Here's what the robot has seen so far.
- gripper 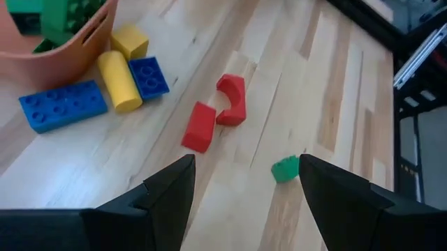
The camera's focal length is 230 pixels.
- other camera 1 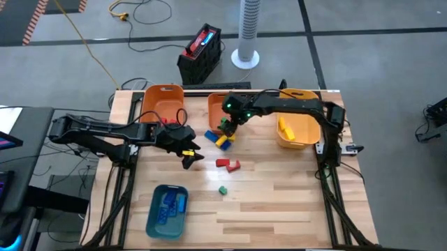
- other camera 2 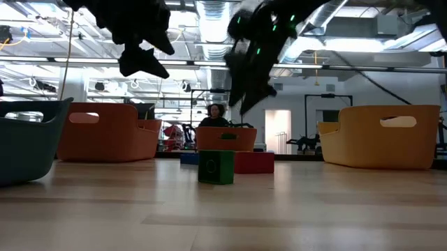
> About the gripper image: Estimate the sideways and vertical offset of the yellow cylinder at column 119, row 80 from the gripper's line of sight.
left 4.8 inches and up 0.9 inches
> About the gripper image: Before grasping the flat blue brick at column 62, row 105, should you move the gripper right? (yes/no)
no
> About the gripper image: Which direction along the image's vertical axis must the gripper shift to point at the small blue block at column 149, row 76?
up
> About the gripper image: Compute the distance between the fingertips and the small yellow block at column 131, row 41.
around 8.6 inches
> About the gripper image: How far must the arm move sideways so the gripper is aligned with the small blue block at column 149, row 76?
left 3.9 inches
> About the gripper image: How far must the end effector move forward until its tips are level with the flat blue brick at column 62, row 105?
around 4.4 inches
